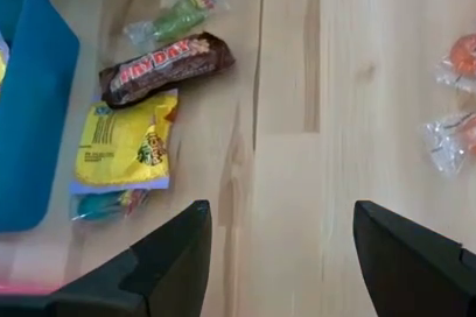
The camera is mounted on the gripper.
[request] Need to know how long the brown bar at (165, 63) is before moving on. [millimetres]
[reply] around 98 millimetres
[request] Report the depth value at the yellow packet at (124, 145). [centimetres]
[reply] around 26.7 centimetres
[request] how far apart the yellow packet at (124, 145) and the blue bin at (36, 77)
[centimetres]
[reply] around 7.8 centimetres
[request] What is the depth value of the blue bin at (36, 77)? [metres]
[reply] around 0.265 metres
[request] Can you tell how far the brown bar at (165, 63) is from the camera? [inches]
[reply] around 10.5 inches
